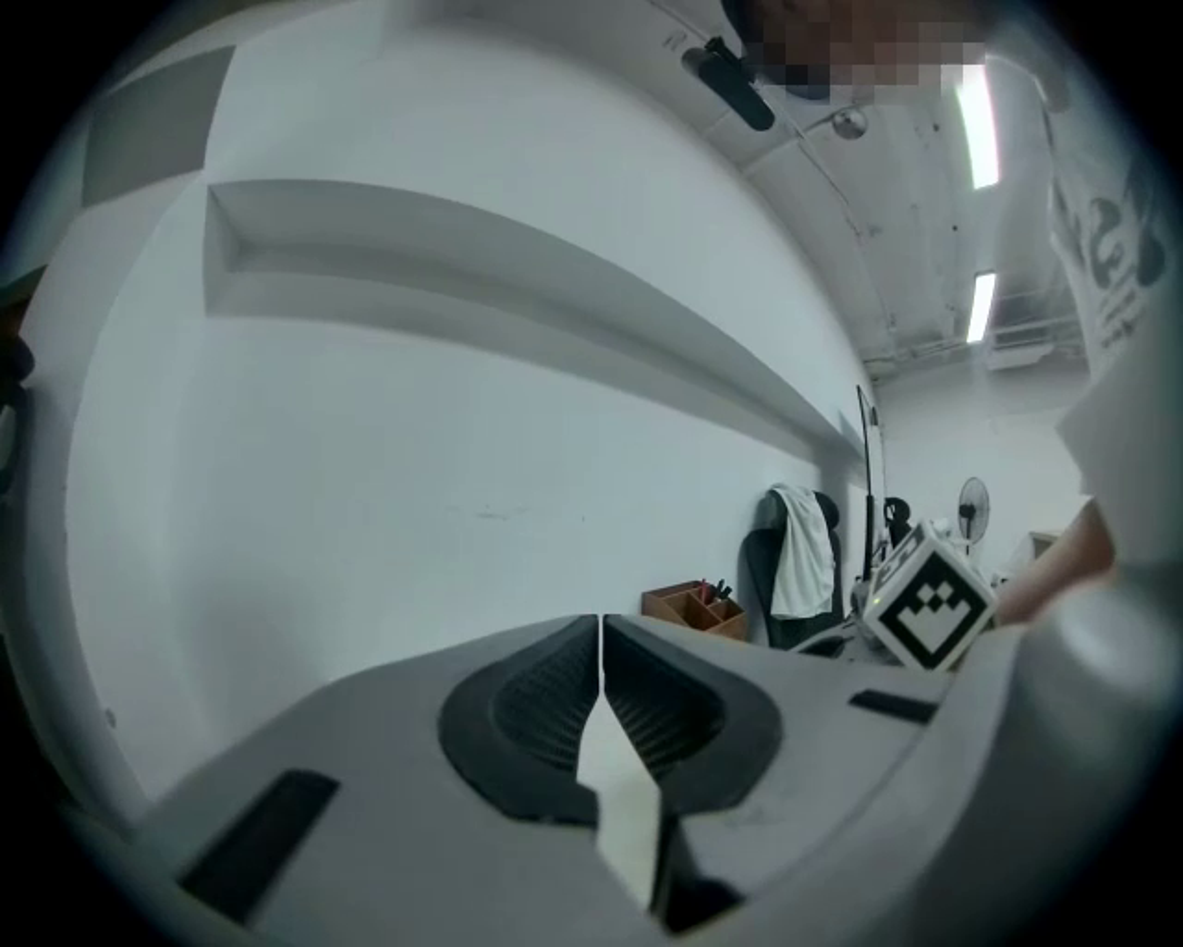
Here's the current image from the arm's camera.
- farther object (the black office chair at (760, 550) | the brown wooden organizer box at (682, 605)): black office chair
